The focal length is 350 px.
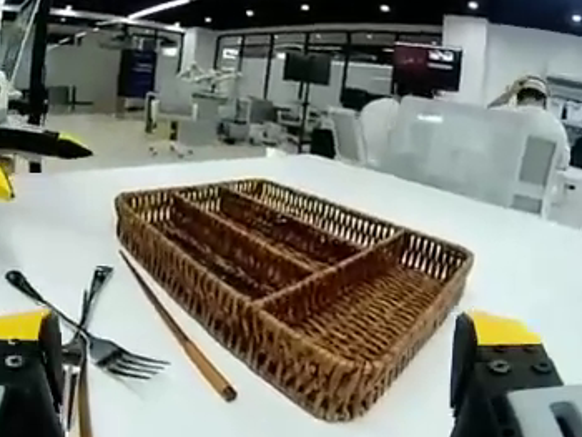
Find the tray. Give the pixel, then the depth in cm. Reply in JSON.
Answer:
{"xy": [293, 273], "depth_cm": 31.7}

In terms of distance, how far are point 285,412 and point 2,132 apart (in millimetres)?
407

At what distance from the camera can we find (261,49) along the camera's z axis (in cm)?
535.0

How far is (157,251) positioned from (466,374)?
11.49 inches

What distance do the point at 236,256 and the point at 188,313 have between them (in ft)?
0.304

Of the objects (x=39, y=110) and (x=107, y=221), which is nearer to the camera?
(x=107, y=221)

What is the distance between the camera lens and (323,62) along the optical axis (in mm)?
4043

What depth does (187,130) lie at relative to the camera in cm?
439.6

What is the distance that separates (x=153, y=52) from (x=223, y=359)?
19.187ft

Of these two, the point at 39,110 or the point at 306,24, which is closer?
the point at 39,110

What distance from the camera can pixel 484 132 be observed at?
2.929ft

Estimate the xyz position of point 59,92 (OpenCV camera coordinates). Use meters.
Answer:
(-3.673, -1.899, 4.415)

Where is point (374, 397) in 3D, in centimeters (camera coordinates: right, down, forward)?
(5.9, 12.4, 21.3)

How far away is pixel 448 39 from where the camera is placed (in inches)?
170.87

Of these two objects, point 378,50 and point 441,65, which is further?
point 378,50

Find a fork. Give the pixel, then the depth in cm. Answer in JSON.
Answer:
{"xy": [88, 331], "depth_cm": 24.1}

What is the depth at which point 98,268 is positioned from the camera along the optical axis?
0.318m

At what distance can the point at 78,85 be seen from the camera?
4.565 m

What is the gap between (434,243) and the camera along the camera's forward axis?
1.275 ft
